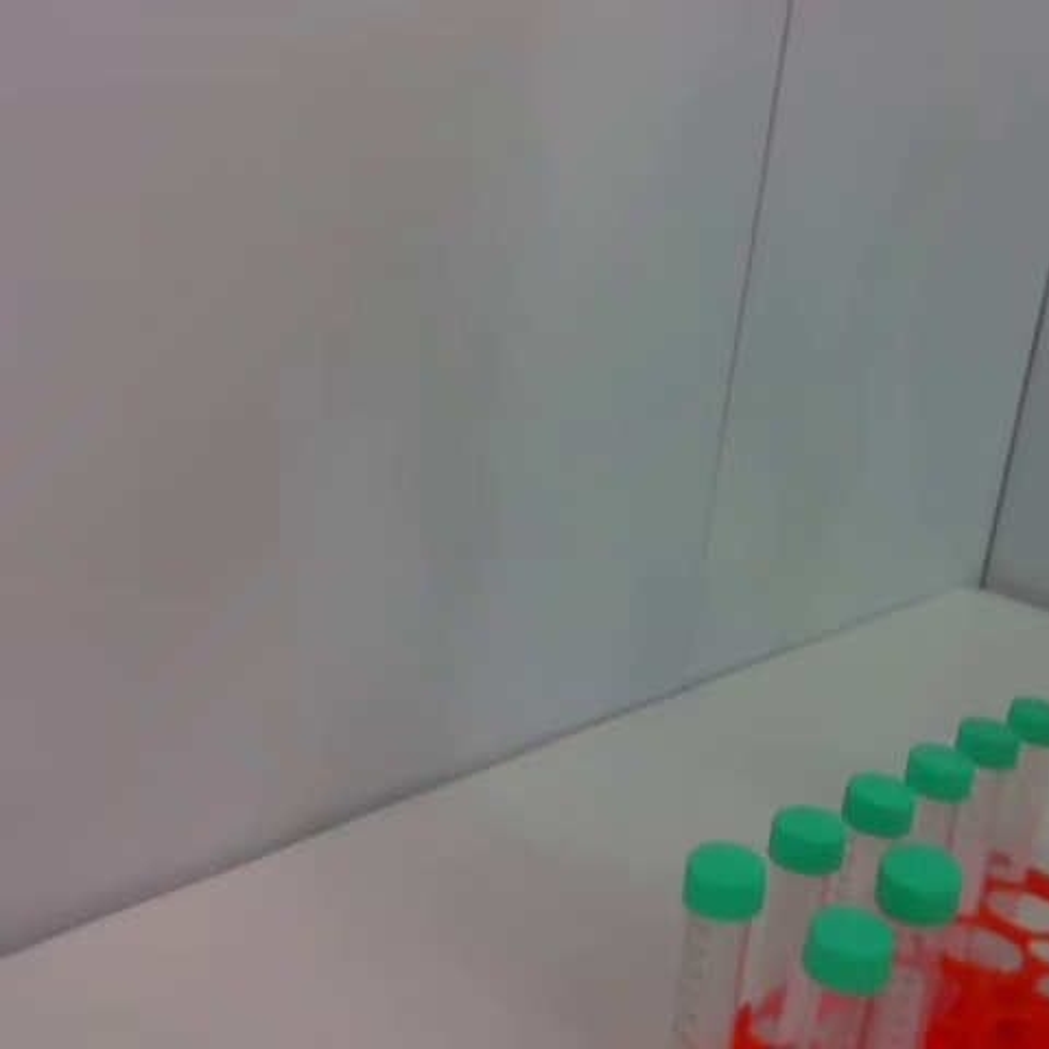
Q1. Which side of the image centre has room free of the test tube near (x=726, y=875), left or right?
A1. Left.

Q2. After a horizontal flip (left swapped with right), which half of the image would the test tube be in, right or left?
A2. Left.

